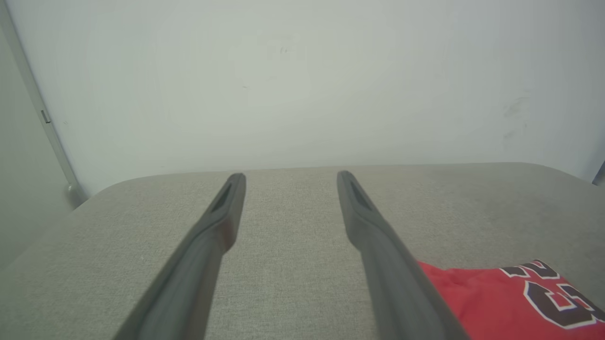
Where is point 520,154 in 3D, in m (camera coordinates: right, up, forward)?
(0.771, 0.023, 0.791)

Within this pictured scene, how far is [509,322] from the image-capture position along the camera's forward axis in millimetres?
184

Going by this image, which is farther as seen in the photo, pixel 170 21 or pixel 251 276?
pixel 170 21

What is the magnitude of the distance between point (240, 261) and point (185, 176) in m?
0.301

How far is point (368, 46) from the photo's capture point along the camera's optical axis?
60.7cm

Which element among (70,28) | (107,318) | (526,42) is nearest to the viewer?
(107,318)

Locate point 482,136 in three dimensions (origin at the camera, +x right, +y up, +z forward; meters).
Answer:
(0.591, 0.081, 0.747)

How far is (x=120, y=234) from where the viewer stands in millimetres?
324

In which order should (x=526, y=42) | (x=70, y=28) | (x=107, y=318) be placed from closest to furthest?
(x=107, y=318), (x=70, y=28), (x=526, y=42)

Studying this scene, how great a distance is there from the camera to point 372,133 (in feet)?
2.325

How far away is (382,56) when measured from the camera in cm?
62.0

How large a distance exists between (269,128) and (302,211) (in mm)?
371

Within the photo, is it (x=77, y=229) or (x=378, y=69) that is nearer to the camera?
(x=77, y=229)

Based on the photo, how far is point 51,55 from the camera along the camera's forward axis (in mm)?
552

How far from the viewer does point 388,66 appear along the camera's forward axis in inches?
24.88

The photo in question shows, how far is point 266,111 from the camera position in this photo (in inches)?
25.86

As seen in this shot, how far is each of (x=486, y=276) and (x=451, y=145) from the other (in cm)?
63.1

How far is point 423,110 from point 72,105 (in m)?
1.002

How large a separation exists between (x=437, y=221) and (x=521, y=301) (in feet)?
0.500

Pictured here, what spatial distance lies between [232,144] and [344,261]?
0.516 meters

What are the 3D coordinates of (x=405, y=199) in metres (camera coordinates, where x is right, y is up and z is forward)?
(0.179, -0.065, 0.400)

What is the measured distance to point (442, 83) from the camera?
2.173 ft

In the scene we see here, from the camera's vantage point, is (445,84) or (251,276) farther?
(445,84)
